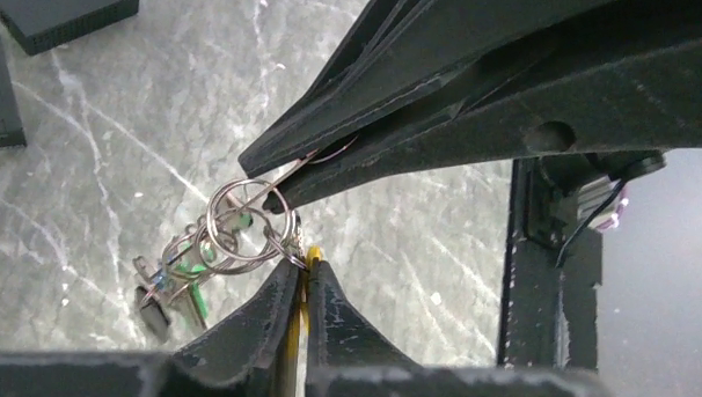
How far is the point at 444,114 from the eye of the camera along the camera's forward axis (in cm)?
11.0

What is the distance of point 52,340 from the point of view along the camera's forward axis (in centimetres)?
31.9

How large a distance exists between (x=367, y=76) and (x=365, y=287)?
1.115 ft

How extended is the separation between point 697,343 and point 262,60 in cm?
59.2

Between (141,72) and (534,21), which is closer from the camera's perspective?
(534,21)

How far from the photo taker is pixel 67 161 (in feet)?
1.194

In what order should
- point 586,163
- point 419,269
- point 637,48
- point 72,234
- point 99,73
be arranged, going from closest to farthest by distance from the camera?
1. point 637,48
2. point 72,234
3. point 99,73
4. point 419,269
5. point 586,163

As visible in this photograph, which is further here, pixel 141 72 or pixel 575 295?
pixel 575 295

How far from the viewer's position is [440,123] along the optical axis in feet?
0.360

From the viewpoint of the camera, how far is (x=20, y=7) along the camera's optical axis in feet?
1.200

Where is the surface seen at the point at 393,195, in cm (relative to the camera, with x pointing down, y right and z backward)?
(-0.3, 4.0, -48.4)

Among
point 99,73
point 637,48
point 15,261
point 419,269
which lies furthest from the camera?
point 419,269

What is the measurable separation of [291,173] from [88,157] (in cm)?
30.1

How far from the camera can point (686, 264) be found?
0.646 metres

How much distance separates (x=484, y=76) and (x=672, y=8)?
3.4 cm

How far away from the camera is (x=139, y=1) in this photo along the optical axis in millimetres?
439

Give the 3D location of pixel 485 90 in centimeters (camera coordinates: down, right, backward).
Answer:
(-2.2, 2.8, -10.6)

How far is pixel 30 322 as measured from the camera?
0.317 meters

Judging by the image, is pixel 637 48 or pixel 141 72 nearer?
pixel 637 48

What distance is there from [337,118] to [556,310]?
18.65 inches

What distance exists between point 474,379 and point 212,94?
437 millimetres

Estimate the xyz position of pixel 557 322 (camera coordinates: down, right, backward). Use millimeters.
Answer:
(126, 210, -514)

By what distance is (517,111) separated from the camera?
0.101 metres
